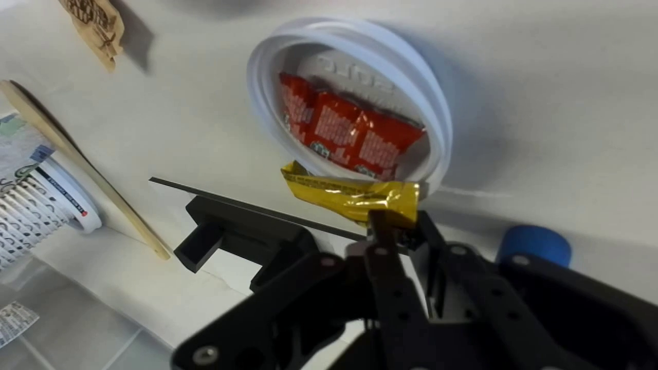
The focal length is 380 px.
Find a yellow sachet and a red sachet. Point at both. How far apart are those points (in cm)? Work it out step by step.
Yellow sachet: pixel (347, 196), depth ≈ 16.8 cm
Red sachet: pixel (336, 124), depth ≈ 16.4 cm
Gap across the image ≈ 3.2 cm
Depth gap = 16.8 - 16.4 = 0.4 cm
Total distance = √(gap across the image² + depth gap²) = √(3.2² + 0.4²) = 3.2 cm
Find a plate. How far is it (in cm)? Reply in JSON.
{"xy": [441, 129], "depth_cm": 14.2}
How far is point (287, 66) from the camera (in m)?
0.158
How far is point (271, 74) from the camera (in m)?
0.165
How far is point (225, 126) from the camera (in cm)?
24.7
